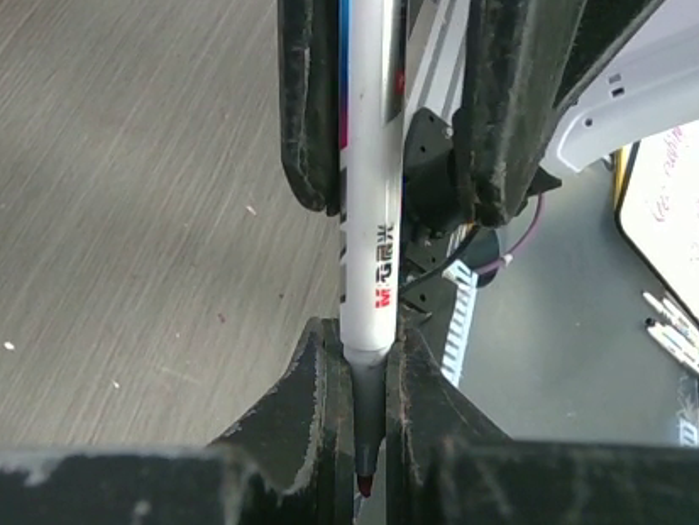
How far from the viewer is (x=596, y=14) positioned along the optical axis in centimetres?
11.9

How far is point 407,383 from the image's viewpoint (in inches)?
3.94

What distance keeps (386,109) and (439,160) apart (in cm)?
45.9

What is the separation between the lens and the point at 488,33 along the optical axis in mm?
88

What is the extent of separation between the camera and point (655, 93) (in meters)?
0.411

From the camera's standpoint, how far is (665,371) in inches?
30.26

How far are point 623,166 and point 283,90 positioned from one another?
2.695 ft

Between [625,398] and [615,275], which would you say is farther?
[615,275]

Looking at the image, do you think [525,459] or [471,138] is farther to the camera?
[471,138]

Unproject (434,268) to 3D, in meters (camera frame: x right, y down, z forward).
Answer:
(0.074, 0.005, 0.574)

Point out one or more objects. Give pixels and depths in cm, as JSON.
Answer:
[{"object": "white marker", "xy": [374, 92], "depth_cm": 10.0}]

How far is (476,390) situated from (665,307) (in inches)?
14.25

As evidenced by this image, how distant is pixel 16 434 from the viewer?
36.2 cm

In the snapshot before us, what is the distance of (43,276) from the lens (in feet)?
1.290

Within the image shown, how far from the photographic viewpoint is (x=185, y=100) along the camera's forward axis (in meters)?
0.487

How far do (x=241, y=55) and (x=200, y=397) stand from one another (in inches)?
10.66

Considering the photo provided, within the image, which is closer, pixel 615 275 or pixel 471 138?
pixel 471 138

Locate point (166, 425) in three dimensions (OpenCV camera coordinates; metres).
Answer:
(-0.111, 0.099, 0.410)
